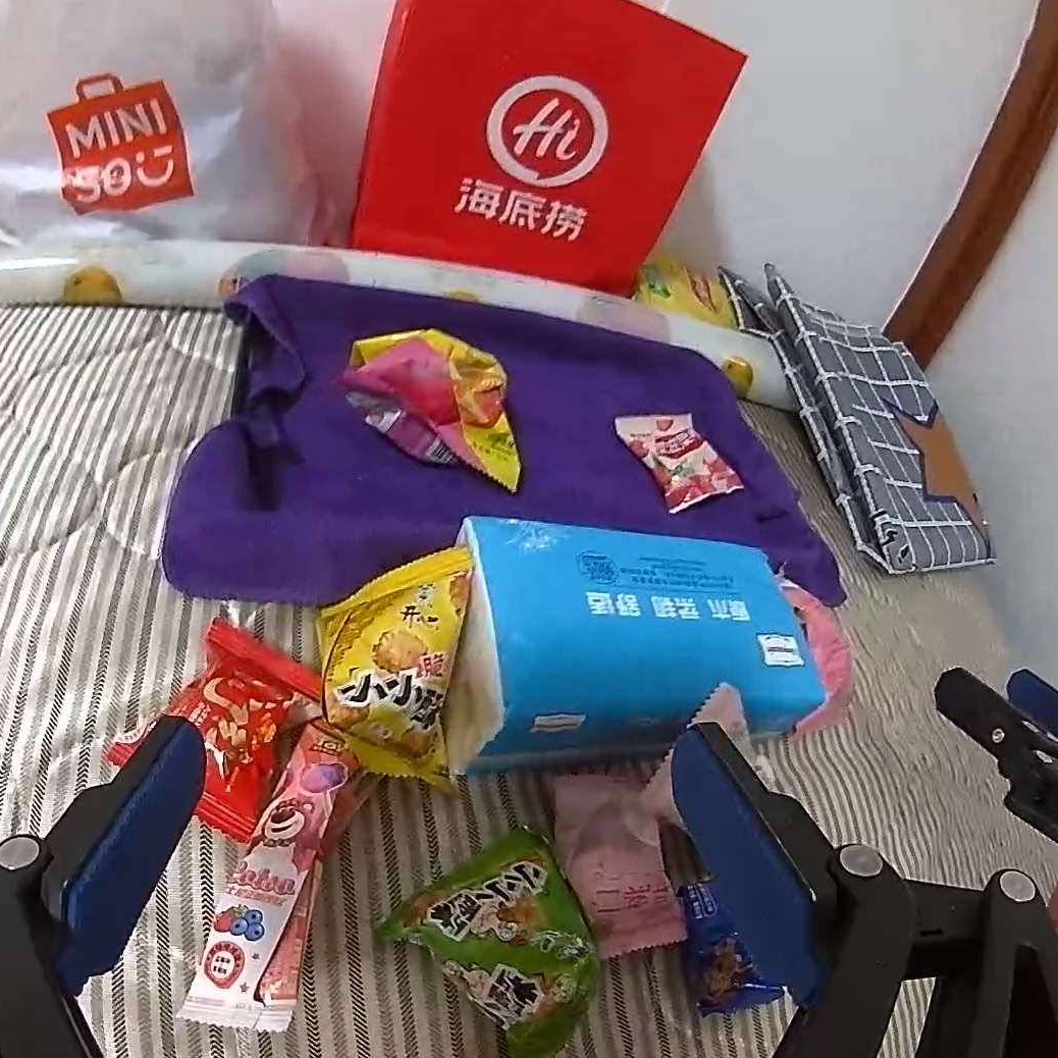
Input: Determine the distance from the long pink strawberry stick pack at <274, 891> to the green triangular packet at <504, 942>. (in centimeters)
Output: 6.7 cm
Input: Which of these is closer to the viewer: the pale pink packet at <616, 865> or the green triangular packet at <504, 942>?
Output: the green triangular packet
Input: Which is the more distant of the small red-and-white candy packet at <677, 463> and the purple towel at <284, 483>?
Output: the small red-and-white candy packet
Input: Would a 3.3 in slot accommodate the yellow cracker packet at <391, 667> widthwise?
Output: yep
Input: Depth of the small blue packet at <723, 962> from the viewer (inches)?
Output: 7.3 in
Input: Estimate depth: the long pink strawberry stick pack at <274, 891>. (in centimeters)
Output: 15.5 cm
